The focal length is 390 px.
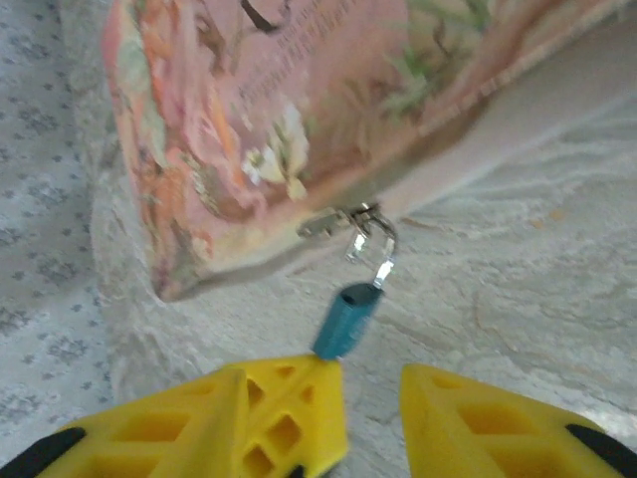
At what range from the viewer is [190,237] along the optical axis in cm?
17.9

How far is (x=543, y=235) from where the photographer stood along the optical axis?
157 mm

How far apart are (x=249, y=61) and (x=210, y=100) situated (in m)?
0.03

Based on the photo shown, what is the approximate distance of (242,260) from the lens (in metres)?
0.16

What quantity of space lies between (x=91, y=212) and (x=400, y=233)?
49.1 centimetres

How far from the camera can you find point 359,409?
23.1 centimetres

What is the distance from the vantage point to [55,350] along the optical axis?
554mm

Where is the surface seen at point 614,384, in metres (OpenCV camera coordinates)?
(0.110, 0.054, 0.144)

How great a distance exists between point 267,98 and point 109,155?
41.5cm

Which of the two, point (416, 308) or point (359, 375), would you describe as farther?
point (359, 375)

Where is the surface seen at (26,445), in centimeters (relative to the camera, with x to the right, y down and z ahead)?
(-39.1, 27.5, 51.4)

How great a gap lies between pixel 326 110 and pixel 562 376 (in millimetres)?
140

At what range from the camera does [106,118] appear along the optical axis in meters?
0.47

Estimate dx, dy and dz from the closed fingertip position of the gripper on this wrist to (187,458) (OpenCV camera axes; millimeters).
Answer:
(-21, -3, -36)

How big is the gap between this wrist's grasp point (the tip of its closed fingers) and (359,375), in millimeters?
144

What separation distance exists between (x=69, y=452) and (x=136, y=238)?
0.41 metres

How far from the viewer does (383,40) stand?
0.11 metres

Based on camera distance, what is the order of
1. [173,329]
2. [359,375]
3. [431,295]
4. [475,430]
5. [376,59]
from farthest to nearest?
[173,329] → [359,375] → [431,295] → [376,59] → [475,430]

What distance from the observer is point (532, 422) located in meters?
0.07

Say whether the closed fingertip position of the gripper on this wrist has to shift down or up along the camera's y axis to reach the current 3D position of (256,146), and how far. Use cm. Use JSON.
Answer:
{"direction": "up", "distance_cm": 7.0}

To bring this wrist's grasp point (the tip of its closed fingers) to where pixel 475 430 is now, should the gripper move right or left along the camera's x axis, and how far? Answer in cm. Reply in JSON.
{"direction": "right", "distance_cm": 2.8}

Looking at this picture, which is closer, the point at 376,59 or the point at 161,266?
the point at 376,59

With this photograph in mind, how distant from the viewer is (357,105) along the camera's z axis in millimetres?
119

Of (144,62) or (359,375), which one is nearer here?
(144,62)

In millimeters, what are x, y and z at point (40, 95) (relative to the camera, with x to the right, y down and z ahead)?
(-432, -223, 595)

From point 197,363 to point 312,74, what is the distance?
0.31 m

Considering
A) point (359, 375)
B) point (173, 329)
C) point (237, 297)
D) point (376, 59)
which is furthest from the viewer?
point (173, 329)
